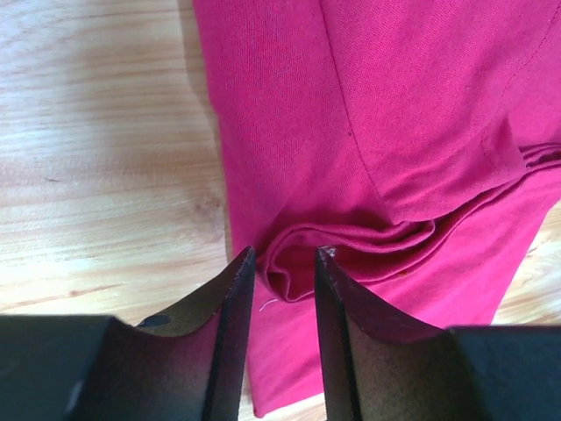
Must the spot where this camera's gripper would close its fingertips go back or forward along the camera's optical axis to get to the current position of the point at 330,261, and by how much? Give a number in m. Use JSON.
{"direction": "back", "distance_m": 0.020}

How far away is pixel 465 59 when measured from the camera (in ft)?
0.481

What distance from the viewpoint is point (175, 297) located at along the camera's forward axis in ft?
0.572

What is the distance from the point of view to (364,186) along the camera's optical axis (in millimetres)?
164

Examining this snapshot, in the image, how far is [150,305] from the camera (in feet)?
0.560

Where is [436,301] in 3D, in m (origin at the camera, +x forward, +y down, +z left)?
(0.240, 0.062, -0.106)

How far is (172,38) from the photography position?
0.108 m

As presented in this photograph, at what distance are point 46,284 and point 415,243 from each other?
176mm

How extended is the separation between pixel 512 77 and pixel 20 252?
22.8 cm

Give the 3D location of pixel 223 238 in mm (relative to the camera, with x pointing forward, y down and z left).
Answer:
(163, 12, 30)

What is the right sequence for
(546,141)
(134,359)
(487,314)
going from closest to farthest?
(134,359), (546,141), (487,314)

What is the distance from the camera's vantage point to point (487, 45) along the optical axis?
14.7 centimetres

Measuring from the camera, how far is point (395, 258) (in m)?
0.187

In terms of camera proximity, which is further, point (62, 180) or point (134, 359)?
point (62, 180)

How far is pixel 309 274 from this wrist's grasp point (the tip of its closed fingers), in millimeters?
28

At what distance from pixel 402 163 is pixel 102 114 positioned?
12.7 cm

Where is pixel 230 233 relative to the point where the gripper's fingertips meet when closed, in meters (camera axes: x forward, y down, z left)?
(0.013, -0.011, 0.026)

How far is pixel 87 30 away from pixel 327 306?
0.346ft

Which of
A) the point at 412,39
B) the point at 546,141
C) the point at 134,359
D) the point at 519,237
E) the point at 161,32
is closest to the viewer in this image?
the point at 134,359

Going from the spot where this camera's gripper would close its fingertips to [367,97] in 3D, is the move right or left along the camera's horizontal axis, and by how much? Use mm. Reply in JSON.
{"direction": "right", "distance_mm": 34}

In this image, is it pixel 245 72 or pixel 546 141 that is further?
pixel 546 141

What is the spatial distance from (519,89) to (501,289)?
172 mm

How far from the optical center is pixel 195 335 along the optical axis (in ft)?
0.206

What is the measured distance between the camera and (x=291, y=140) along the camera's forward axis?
0.452 feet

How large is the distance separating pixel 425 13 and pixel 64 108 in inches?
5.18

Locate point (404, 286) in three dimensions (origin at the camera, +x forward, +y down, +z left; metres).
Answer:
(0.223, 0.048, -0.077)

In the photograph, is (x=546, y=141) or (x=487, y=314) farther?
(x=487, y=314)
